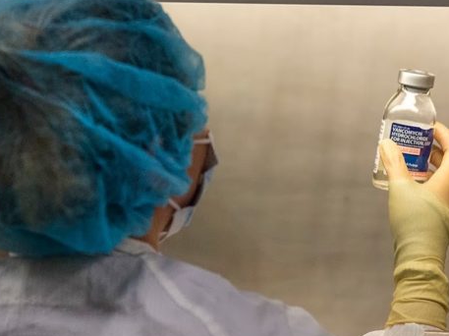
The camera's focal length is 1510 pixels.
Work out how far the surgical face mask seen at (198, 192) is from the camera's viewpoint.

1.53 metres.

Compare the clear glass vial seen at (409, 125) with the surface at (61, 329): which one is closer to the camera?

The surface at (61, 329).

Can you estimate how far the surgical face mask seen at (198, 192) is from the blue hair net seen at (64, 115)?

0.25 metres.

Compare the depth of the surface at (369, 29) and the blue hair net seen at (64, 115). Which is farther?

The surface at (369, 29).

